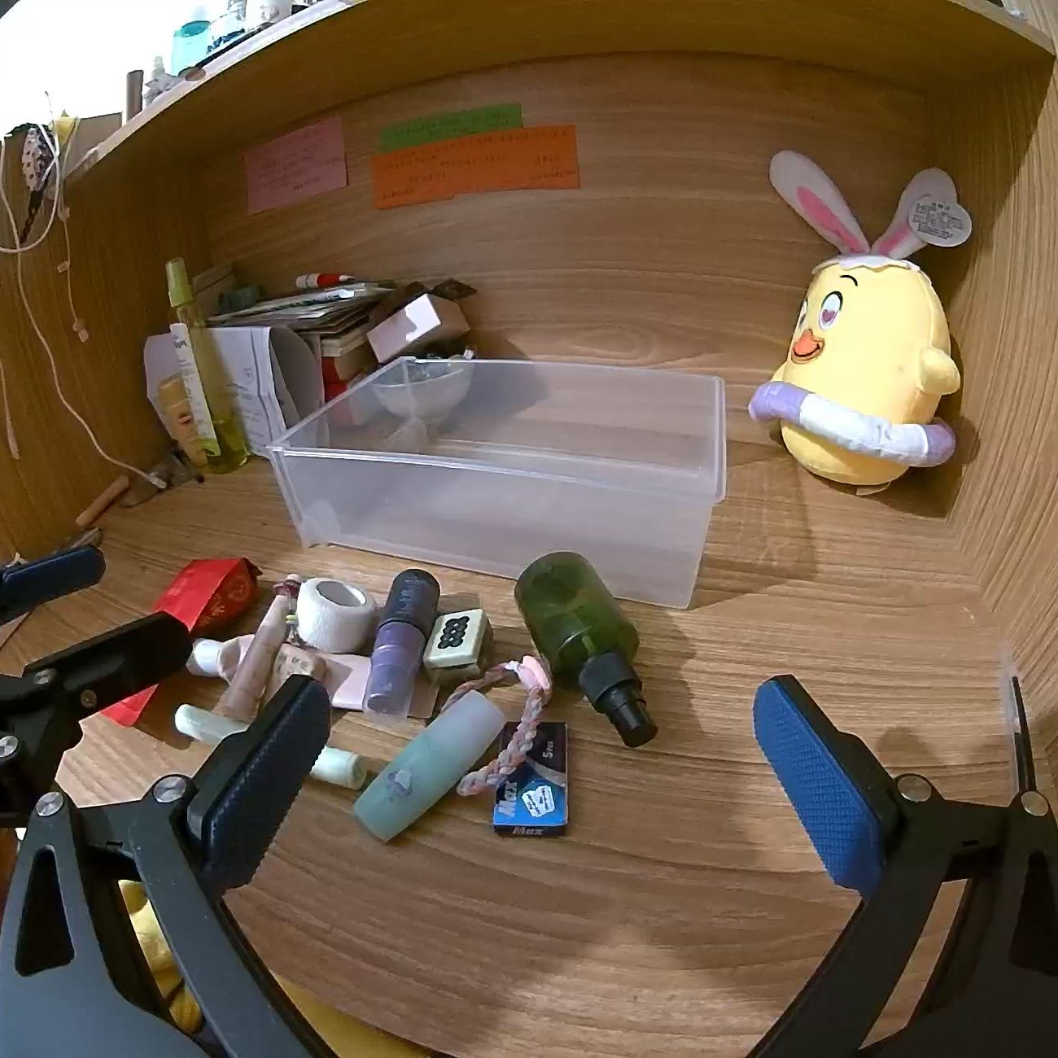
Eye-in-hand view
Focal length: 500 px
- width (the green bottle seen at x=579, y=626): 1.5 inches
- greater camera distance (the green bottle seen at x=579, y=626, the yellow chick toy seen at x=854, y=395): the yellow chick toy
